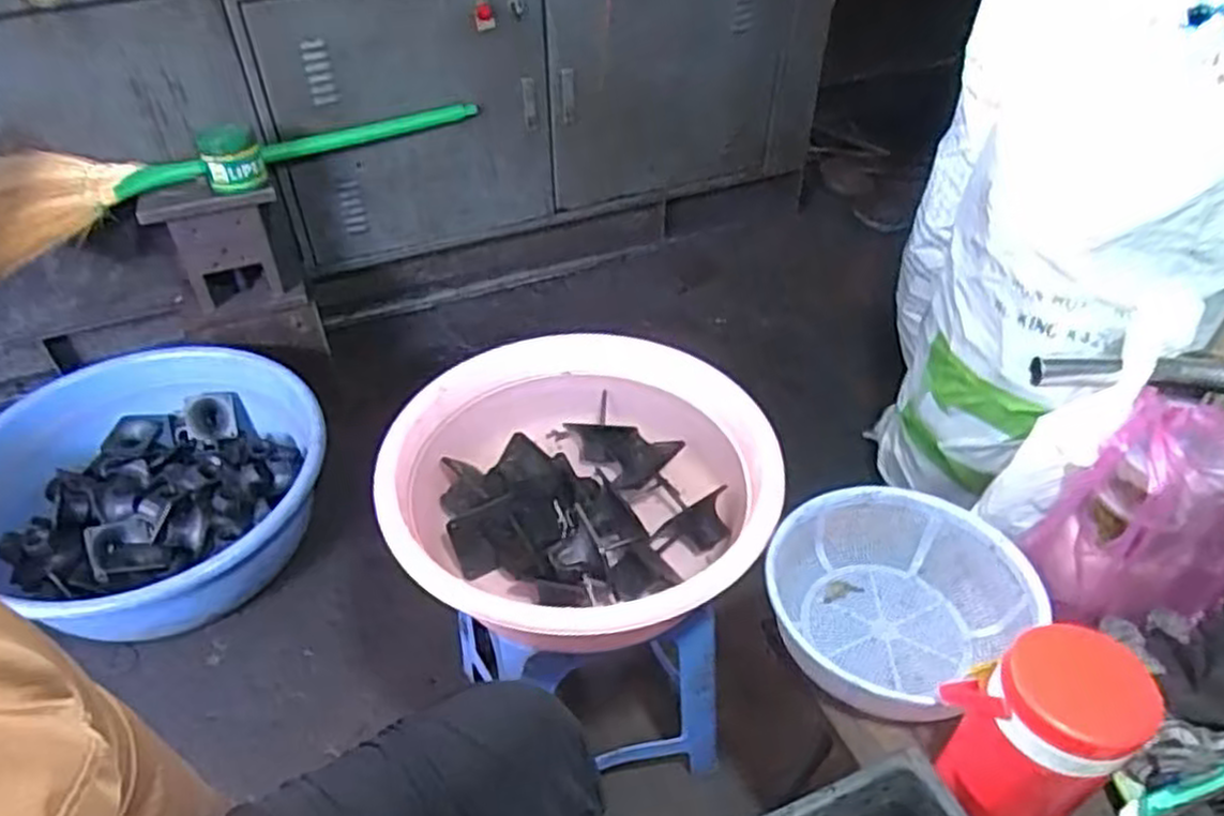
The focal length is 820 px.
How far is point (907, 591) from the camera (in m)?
0.822
